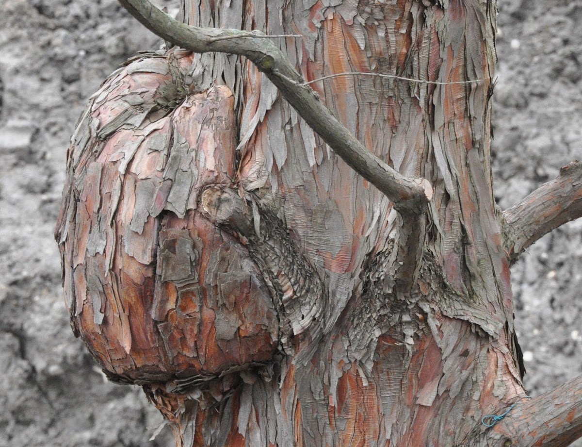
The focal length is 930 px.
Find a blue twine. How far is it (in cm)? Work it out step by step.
Location: (497, 416)
Opposite edges: (483, 424), (530, 397)
Size in the image = √((530 - 483)² + (424 - 397)²) = 54 px
Actual size ≈ 6.0 cm
Depth = focal length · actual size / size in the image = 930 · 6.0 / 54 = 103.3 cm
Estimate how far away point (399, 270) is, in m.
0.955
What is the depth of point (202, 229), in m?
0.992
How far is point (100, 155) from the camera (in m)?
1.048
